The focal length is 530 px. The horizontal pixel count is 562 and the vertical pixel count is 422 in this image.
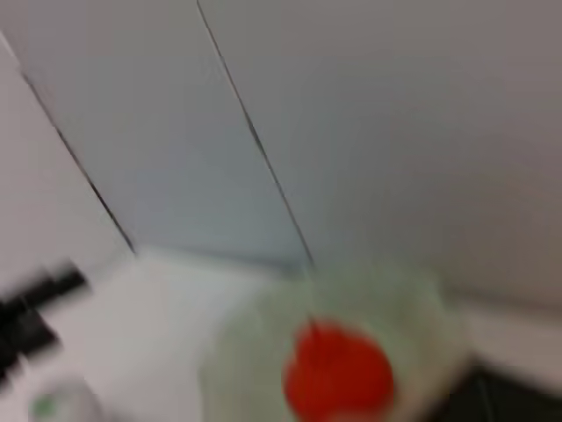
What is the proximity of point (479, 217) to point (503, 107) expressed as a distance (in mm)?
102

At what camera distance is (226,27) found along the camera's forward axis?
48.1cm

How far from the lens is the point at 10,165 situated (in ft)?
2.479

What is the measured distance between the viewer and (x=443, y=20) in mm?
357

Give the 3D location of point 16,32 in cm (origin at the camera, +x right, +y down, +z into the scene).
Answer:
(-35.8, -23.8, 70.9)

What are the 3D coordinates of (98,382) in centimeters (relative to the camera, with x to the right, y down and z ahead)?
(-20.9, 18.9, 59.5)

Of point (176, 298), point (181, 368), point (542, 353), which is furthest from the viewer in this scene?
point (176, 298)

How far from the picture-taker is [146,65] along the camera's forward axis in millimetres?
586

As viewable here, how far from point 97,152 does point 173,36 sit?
29.9cm

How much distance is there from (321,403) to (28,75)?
24.93 inches

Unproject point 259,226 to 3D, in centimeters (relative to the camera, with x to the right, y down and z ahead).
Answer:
(-3.3, 1.7, 63.9)

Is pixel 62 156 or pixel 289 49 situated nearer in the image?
pixel 289 49

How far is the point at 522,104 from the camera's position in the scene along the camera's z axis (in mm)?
358

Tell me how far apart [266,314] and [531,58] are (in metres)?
0.310

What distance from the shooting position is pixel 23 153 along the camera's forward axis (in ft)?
2.516

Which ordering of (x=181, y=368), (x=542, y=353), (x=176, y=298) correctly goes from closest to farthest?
1. (x=542, y=353)
2. (x=181, y=368)
3. (x=176, y=298)

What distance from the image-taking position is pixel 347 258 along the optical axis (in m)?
0.575

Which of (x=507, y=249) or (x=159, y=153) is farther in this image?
(x=159, y=153)

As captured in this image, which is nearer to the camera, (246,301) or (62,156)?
(246,301)

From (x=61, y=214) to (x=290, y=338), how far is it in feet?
1.561

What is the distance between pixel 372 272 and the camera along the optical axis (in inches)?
19.76

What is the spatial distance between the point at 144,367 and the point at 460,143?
407mm

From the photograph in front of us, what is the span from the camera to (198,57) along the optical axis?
0.528m
